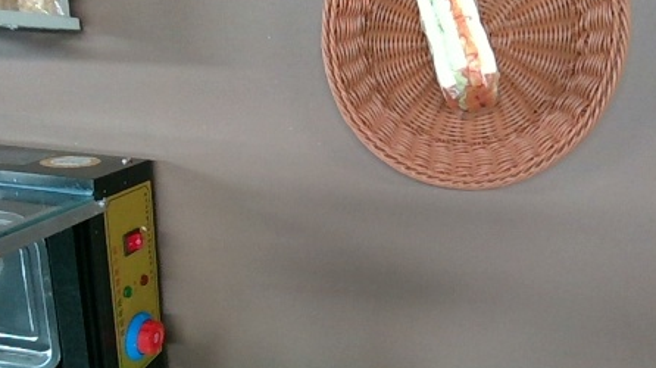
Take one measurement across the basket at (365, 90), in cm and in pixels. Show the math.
Physical size ≈ 29.1 cm
Edges: (322, 36), (628, 36)
Apparent size = 628 − 322 = 306 px
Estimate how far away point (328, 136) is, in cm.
65.0
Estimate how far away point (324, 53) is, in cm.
57.1
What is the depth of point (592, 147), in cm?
61.8
